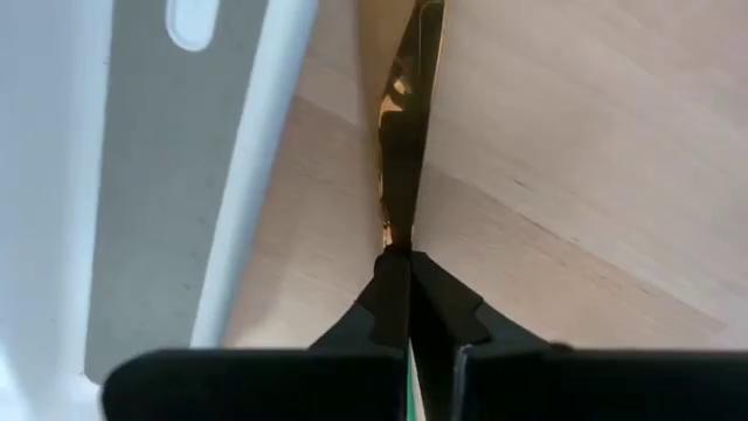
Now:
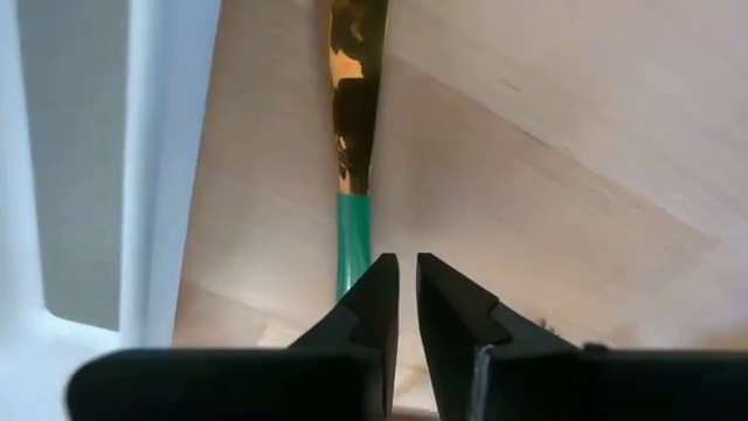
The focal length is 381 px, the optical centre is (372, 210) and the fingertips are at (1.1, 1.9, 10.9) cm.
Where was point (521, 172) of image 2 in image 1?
[533, 257]
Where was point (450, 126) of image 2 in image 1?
[469, 218]
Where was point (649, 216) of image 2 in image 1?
[655, 299]
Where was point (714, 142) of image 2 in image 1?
[711, 234]
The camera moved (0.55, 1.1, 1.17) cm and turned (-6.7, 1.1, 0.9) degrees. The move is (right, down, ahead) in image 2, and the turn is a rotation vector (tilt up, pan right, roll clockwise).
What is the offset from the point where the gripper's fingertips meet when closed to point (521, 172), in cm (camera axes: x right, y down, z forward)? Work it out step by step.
Same point in image 1: (533, 257)
Lens distortion: small
With the camera's turn undone = (533, 257) rotated by (6.7, -1.1, -0.9) degrees = (524, 210)
Shift in y = 210 - 172 = 38 px
Pixels from centre = 210 - 210 = 0 px
Depth = (focal length * move down - pixels from centre * move ahead) / shift = (381 * 1.1 - 0 * 1.17) / 38 = (419.1 - 0) / 38 = 419.1 / 38 = 11.0 cm
Right of the camera = (x - centre x) * depth / focal length = (521 - 372) * 11.0 / 381 = 4.3 cm
Down from the camera = (y - centre y) * depth / focal length = (172 - 210) * 11.0 / 381 = -1.1 cm
Offset = (right, down, depth) - fingertips = (4.3, -1.1, 11.0) - (1.1, 1.9, 10.9) = (3.2, -3.0, 0.1) cm
Between the fingers? no
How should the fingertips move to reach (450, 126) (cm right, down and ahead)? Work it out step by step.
Same point in image 1: (469, 218)
Lens distortion: small
With the camera's turn undone = (469, 218) rotated by (6.7, -1.1, -0.9) degrees = (461, 172)
Shift in y = 172 - 126 = 46 px
Pixels from centre = 172 - 210 = -38 px
Depth = (focal length * move down - pixels from centre * move ahead) / shift = (381 * 1.1 - (-38) * 1.17) / 46 = (419.1 - (-44.46)) / 46 = 463.56 / 46 = 10.1 cm
Right of the camera = (x - centre x) * depth / focal length = (450 - 372) * 10.1 / 381 = 2.1 cm
Down from the camera = (y - centre y) * depth / focal length = (126 - 210) * 10.1 / 381 = -2.2 cm
Offset = (right, down, depth) - fingertips = (2.1, -2.2, 10.1) - (1.1, 1.9, 10.9) = (1.0, -4.1, -0.8) cm
Between the fingers? no
